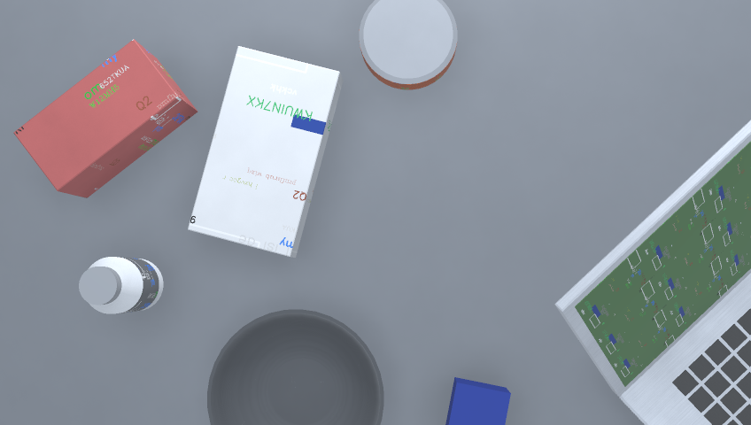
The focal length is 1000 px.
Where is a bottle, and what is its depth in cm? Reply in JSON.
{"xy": [121, 285], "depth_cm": 79.3}
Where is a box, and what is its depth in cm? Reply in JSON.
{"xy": [105, 121], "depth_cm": 82.3}
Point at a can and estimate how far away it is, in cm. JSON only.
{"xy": [408, 42], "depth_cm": 85.8}
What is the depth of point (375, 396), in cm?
83.8
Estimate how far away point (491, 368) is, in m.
0.872
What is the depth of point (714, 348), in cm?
85.2
